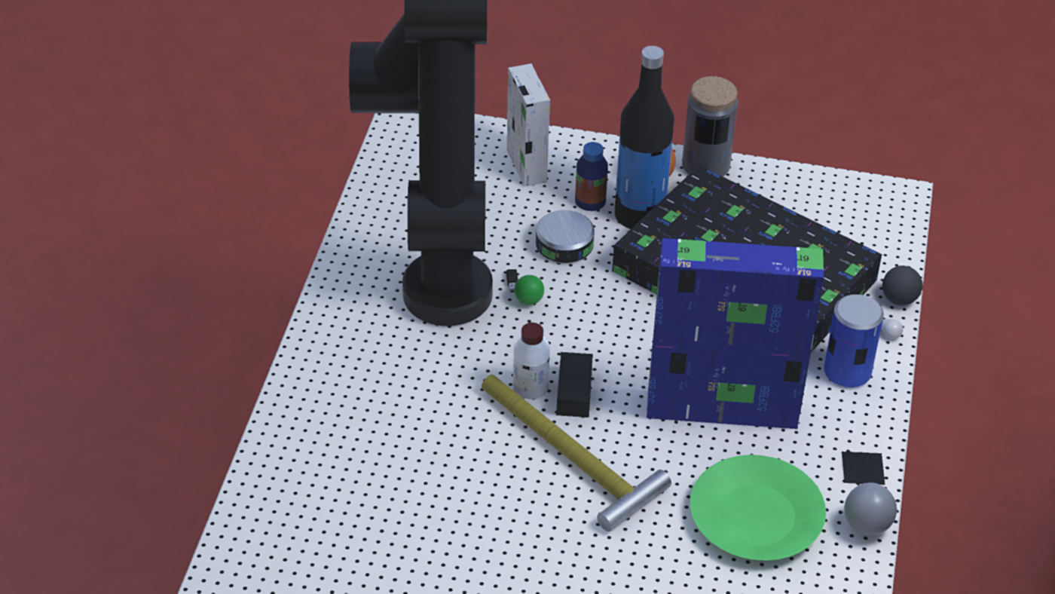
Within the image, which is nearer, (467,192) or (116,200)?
(467,192)

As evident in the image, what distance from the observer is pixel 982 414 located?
3.64 m

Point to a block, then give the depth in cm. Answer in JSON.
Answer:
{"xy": [574, 384], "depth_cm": 272.9}

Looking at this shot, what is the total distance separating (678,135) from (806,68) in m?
0.37

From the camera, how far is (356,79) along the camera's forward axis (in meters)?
2.76

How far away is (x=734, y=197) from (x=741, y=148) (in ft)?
3.93

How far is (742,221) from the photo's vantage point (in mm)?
2935

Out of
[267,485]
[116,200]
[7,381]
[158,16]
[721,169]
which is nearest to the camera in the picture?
[267,485]

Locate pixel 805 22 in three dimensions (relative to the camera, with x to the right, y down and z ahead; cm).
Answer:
(61.1, -60.1, 445.7)

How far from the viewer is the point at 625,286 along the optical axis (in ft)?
9.55

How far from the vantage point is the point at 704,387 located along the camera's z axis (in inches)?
105.46

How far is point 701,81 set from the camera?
9.868 ft

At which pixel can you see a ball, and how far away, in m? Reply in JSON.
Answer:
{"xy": [870, 509], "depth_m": 2.552}

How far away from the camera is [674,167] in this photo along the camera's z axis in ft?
10.02

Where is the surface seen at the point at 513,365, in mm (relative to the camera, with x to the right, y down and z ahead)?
(-19, 93, 2735)

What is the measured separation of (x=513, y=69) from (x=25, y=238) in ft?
4.39

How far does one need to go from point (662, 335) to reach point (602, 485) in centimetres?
20.9

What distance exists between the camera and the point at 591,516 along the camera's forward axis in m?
2.61

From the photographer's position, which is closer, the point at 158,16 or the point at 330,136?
the point at 330,136
